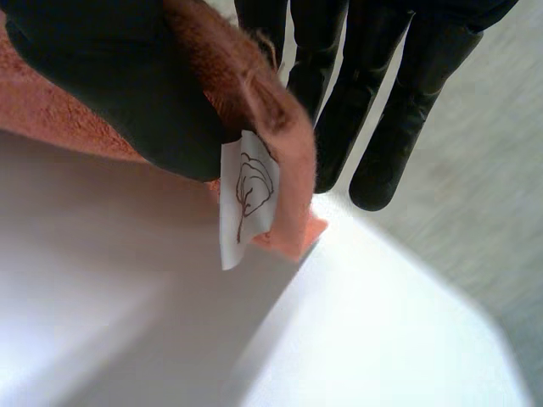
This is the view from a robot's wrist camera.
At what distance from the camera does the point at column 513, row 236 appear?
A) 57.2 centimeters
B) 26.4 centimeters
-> A
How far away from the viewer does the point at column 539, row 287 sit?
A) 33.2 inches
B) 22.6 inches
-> B
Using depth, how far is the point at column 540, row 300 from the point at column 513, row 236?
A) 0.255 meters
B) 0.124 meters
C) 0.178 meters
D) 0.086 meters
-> B
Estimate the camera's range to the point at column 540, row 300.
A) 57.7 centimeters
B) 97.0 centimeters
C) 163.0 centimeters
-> A
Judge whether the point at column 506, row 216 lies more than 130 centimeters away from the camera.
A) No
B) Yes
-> A
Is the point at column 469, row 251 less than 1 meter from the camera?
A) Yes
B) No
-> A
